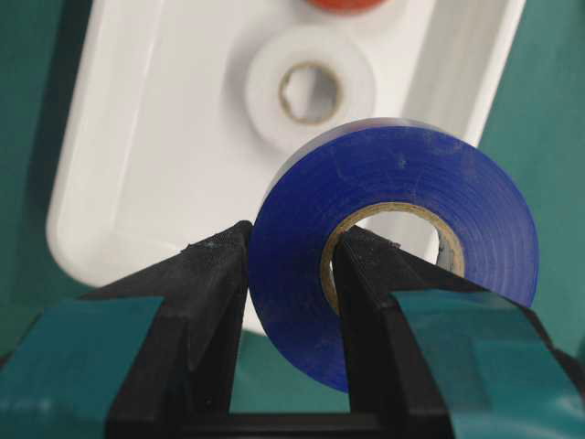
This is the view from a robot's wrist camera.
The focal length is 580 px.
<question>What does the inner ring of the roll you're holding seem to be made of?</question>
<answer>The inner ring seems to be made of cardboard.</answer>
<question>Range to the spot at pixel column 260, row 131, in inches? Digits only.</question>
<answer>13.7</answer>
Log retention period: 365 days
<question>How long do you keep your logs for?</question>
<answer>365 days</answer>
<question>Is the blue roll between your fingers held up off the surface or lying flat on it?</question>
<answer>The blue roll is held up off the surface.</answer>
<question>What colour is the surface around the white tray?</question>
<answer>The surface around the white tray is dark green.</answer>
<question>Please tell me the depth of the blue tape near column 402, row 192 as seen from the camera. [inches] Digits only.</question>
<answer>5.4</answer>
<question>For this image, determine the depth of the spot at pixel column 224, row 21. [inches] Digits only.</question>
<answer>14.1</answer>
